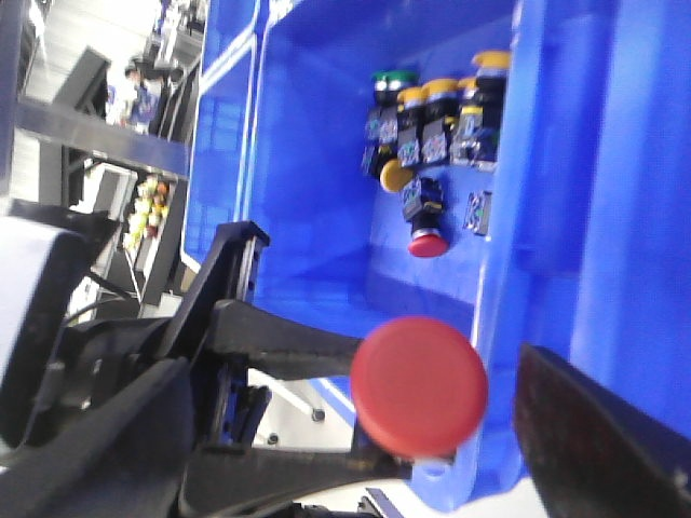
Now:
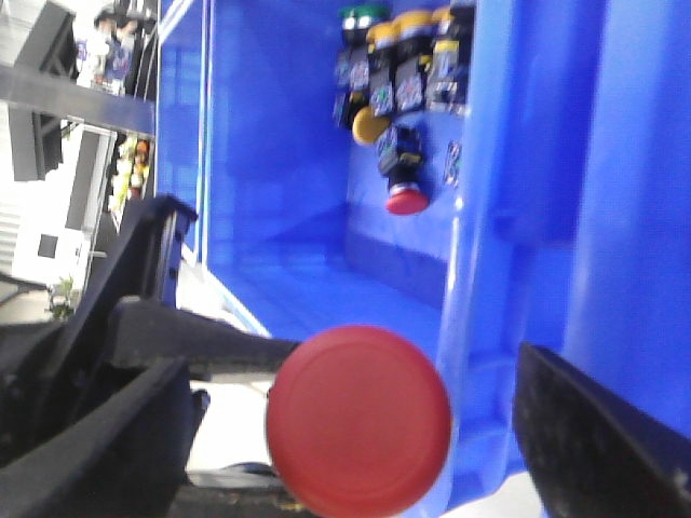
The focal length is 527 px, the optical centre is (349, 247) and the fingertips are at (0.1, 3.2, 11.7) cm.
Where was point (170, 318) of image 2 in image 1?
[258, 317]
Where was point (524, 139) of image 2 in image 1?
[542, 189]
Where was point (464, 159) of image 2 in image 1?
[494, 200]
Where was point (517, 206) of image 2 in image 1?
[536, 242]
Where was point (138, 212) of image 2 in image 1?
[227, 232]
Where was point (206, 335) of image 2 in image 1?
[287, 330]
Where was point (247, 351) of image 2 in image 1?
[320, 344]
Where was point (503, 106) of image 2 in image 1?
[527, 159]
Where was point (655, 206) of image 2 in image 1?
[644, 231]
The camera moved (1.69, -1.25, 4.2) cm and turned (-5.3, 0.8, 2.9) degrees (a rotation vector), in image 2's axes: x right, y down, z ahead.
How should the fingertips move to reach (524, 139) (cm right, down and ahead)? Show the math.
In image 1: (542, 189)
Lens distortion: small
Without the rotation = (542, 189) rotated by (5.3, -0.8, -2.9) degrees = (532, 130)
Disparity in y = 130 - 139 = -9 px, too small to triangulate
Depth ≈ 16.7 cm
Right of the camera = (x - centre x) × depth / focal length = (524 - 349) × 16.7 / 527 = 5.5 cm
Down from the camera = (y - centre y) × depth / focal length = (139 - 247) × 16.7 / 527 = -3.4 cm
From the fingertips = (right, down, depth) - fingertips = (5.5, -3.4, 16.7) - (0.1, 3.2, 11.7) = (5.4, -6.6, 5.0) cm
Between the fingers? no
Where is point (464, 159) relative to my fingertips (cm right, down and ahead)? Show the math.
In image 1: (494, 200)
Lens distortion: small
Without the rotation = (494, 200) rotated by (5.3, -0.8, -2.9) degrees = (484, 143)
Disparity in x = 484 - 464 = 20 px
Pixels from centre = 484 - 349 = 135 px
Depth = (focal length × move right - pixels from centre × move ahead) / disparity = (527 × 1.69 - 135 × 4.2) / 20 = (890.63 - 567) / 20 = 323.63 / 20 = 16.2 cm
Right of the camera = (x - centre x) × depth / focal length = (464 - 349) × 16.2 / 527 = 3.5 cm
Down from the camera = (y - centre y) × depth / focal length = (159 - 247) × 16.2 / 527 = -2.7 cm
From the fingertips = (right, down, depth) - fingertips = (3.5, -2.7, 16.2) - (0.1, 3.2, 11.7) = (3.4, -5.9, 4.5) cm
Between the fingers? no
